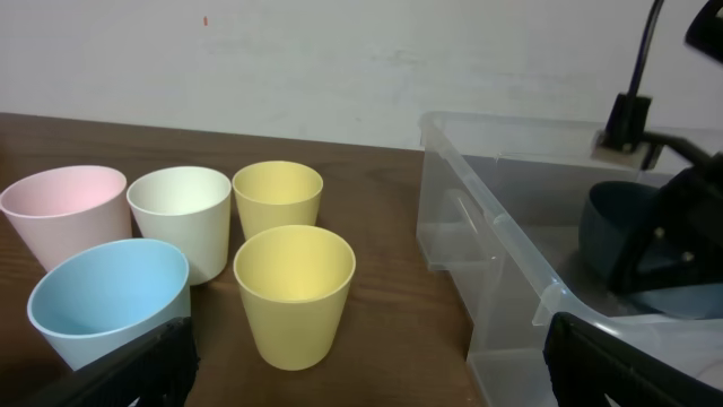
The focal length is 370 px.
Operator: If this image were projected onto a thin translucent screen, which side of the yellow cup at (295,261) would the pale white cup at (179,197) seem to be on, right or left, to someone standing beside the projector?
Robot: left
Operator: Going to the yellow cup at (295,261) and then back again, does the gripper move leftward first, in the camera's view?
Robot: yes
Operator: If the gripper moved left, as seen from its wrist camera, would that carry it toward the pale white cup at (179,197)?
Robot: yes
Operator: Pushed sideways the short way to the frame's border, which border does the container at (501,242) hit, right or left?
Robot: right
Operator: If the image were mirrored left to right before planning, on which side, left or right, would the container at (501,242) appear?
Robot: left
